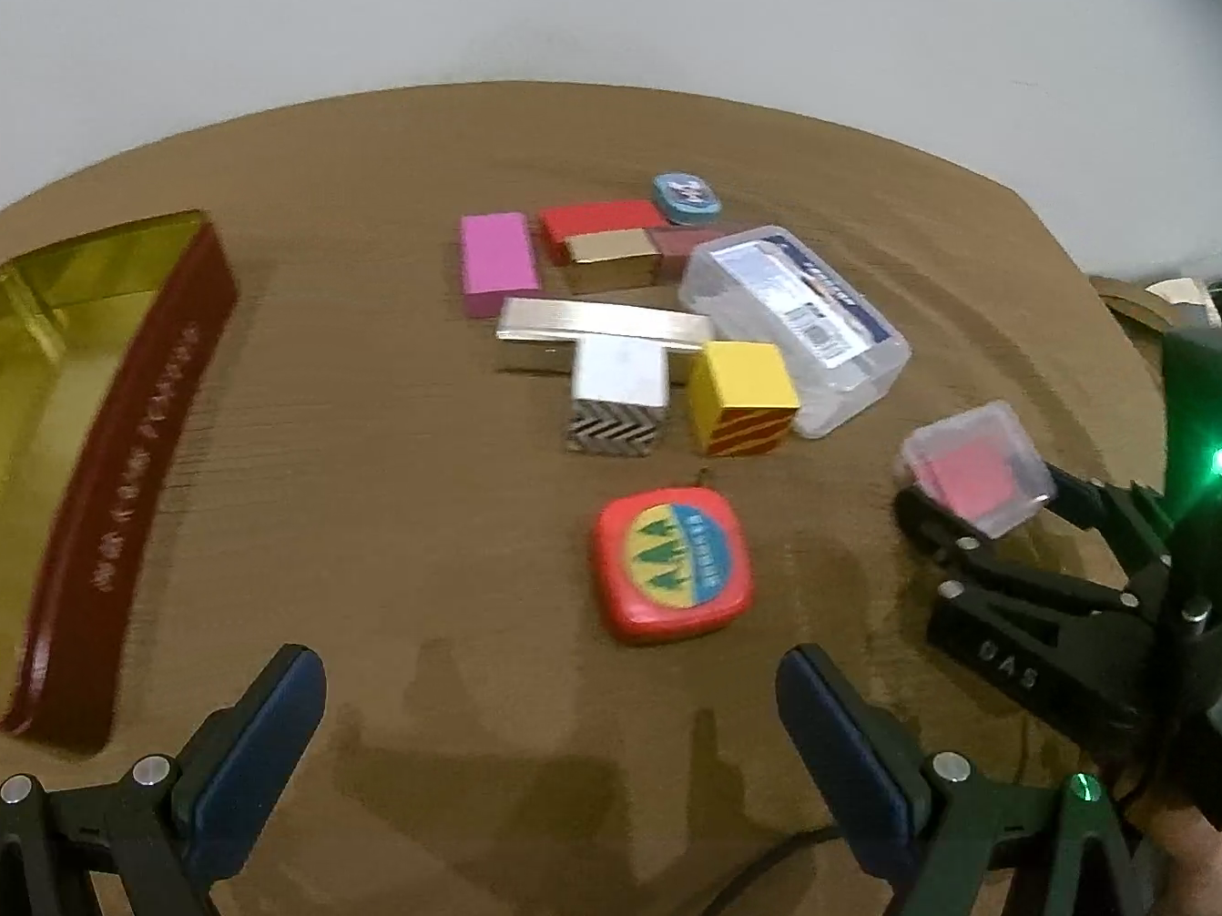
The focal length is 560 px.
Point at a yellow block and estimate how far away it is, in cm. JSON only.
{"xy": [740, 394], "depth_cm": 16.8}
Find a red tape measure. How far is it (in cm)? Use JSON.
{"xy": [673, 564], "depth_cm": 15.5}
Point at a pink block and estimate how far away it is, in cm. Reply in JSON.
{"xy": [494, 263], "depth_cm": 21.5}
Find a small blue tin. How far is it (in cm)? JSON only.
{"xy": [687, 197], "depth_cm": 23.4}
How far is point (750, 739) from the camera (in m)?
0.14
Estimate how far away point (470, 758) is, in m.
0.14
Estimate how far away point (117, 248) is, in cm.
19.9
